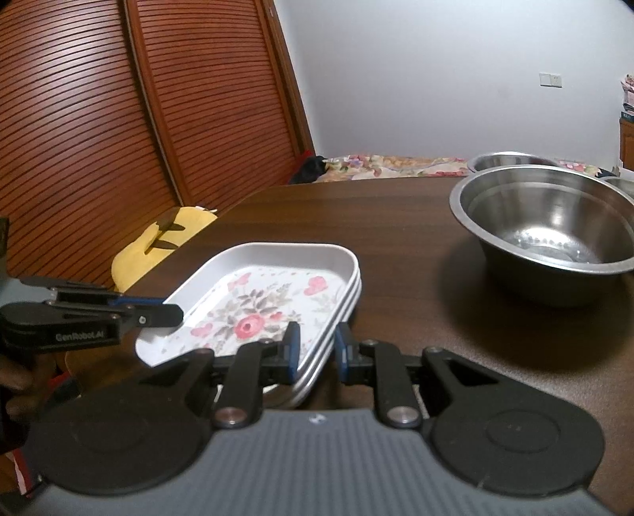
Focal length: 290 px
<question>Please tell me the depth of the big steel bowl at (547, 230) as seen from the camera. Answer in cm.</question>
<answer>21.5 centimetres</answer>
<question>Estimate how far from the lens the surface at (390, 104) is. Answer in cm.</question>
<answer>193.4 centimetres</answer>
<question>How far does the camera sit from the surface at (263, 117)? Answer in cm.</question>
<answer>119.3 centimetres</answer>
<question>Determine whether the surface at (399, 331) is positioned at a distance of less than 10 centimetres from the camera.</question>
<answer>no</answer>
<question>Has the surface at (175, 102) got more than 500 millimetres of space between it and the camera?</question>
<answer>yes</answer>
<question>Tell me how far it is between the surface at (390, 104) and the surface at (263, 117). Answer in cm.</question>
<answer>119.6 centimetres</answer>
